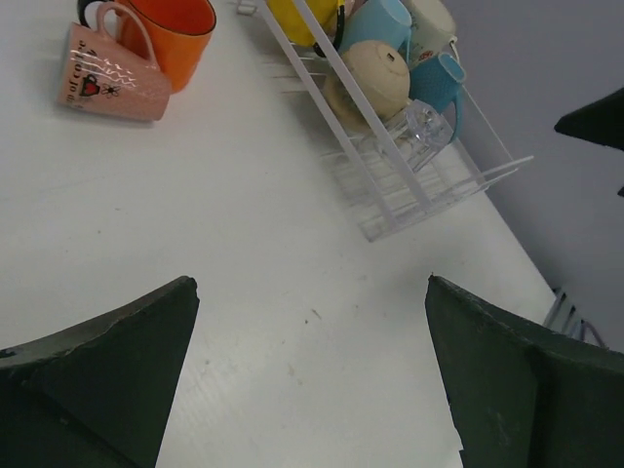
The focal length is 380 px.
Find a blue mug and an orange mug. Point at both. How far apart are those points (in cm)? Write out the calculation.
Blue mug: pixel (382, 19), depth ~ 48.0 cm
Orange mug: pixel (170, 31), depth ~ 35.0 cm
Difference in the image plane ~ 23.6 cm
Depth difference = 48.0 - 35.0 = 13.0 cm
Total distance = sqrt(difference in the image plane**2 + depth difference**2) = sqrt(23.6**2 + 13.0**2) = 26.9 cm
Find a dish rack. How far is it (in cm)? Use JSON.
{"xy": [380, 200], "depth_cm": 46.2}
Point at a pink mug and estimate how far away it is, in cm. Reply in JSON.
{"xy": [107, 80], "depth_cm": 32.7}
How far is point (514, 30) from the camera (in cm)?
63.6
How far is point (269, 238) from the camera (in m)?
0.415
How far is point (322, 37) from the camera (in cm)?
44.9
